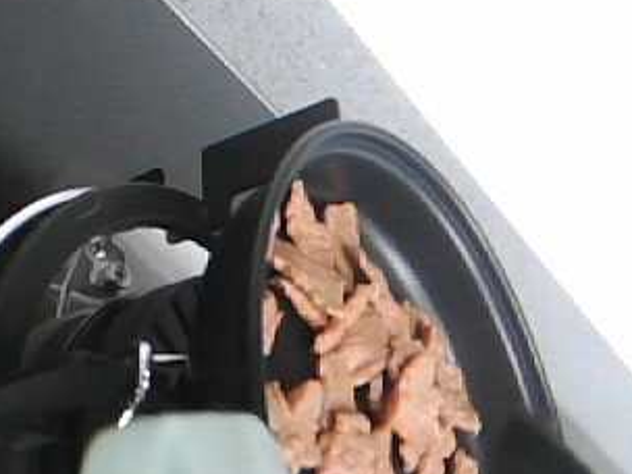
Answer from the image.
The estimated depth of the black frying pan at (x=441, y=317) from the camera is 326 millimetres.
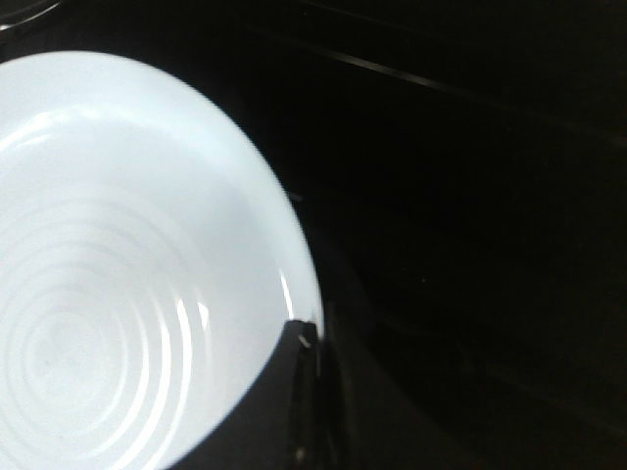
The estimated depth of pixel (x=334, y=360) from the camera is 92 millimetres.
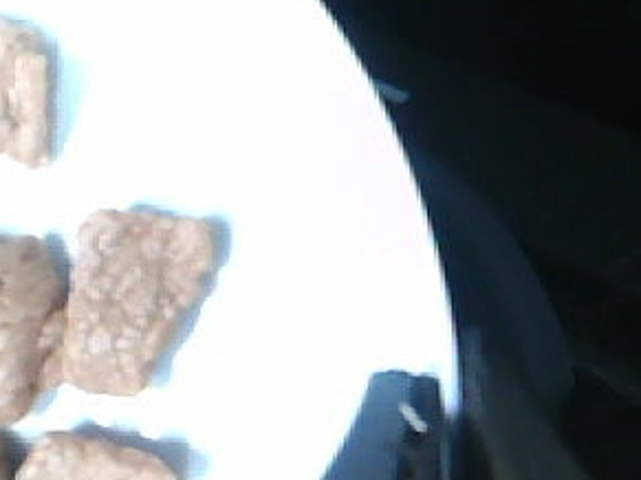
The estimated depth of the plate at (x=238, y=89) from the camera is 145 millimetres.
